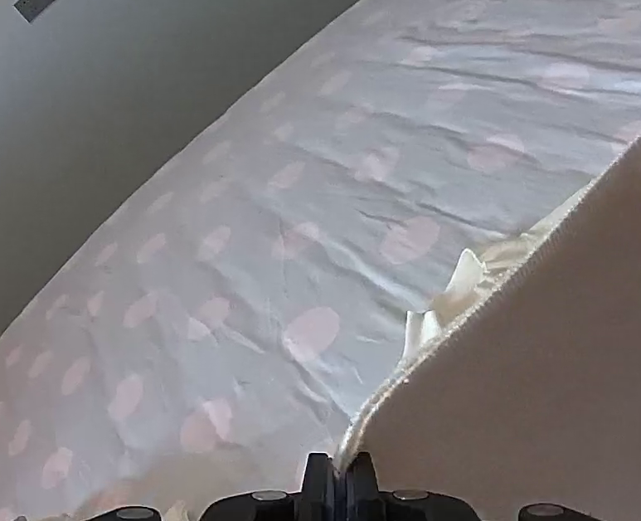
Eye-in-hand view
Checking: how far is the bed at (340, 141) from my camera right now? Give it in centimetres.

roughly 91 centimetres

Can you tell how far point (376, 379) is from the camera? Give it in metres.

roughly 0.53 metres

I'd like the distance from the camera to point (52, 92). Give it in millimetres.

roughly 1871 millimetres

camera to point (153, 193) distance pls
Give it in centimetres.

roughly 126 centimetres

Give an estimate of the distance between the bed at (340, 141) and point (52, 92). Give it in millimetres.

roughly 1386 millimetres

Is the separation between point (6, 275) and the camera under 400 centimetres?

yes

